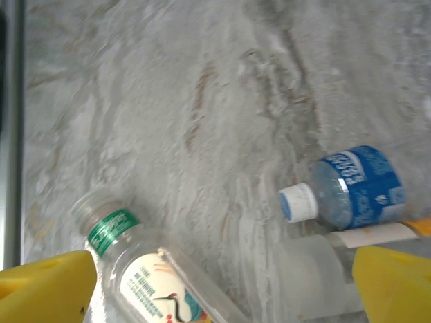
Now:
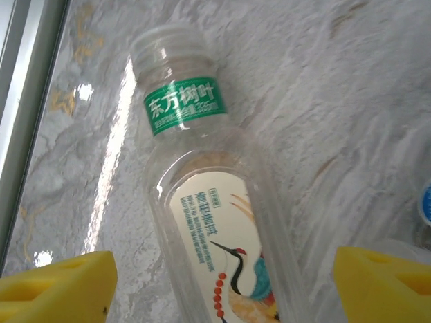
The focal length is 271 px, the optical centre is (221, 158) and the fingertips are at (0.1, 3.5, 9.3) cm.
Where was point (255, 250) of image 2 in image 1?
[181, 289]
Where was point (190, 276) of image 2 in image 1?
out of view
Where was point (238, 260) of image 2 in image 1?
[174, 301]
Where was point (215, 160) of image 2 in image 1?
[138, 251]
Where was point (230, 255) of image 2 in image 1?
[168, 301]
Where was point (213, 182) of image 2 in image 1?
[141, 263]
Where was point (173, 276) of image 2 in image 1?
out of view
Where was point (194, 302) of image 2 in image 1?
out of view
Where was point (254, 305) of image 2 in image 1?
out of view
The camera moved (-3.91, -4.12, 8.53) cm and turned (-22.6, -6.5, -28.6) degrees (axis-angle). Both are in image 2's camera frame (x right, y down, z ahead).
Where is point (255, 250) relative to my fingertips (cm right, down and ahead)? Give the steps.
Same point in image 1: (181, 289)
Lens distortion: small
With the camera's turn undone = (181, 289) rotated by (22.6, 6.5, 28.6) degrees = (186, 152)
Parallax in y = 152 − 250 = -98 px
Pixels from centre = 152 − 158 = -6 px
Depth = (focal length × move down − pixels from centre × move ahead) / parallax = (271 × (-4.12) − (-6) × 8.53) / (-98) = (-1116.52 − (-51.18)) / (-98) = -1065.34 / (-98) = 10.9 cm
Right of the camera = (x − centre x) × depth / focal length = (255 − 221) × 10.9 / 271 = 1.4 cm
Down from the camera = (y − centre y) × depth / focal length = (250 − 158) × 10.9 / 271 = 3.7 cm
From the fingertips = (right, down, depth) − fingertips = (1.4, 3.7, 10.9) − (0.1, 3.5, 9.3) = (1.3, 0.2, 1.6) cm
Between the fingers? maybe
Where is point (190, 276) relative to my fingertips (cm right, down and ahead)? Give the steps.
Same point in image 1: out of view, so can't triangulate
Depth by eye ≈ 11.1 cm
Right of the camera = (x − centre x) × depth / focal length = (190 − 221) × 11.1 / 271 = -1.3 cm
Down from the camera = (y − centre y) × depth / focal length = (276 − 158) × 11.1 / 271 = 4.8 cm
From the fingertips = (right, down, depth) − fingertips = (-1.3, 4.8, 11.1) − (0.1, 3.5, 9.3) = (-1.4, 1.3, 1.8) cm
Between the fingers? no
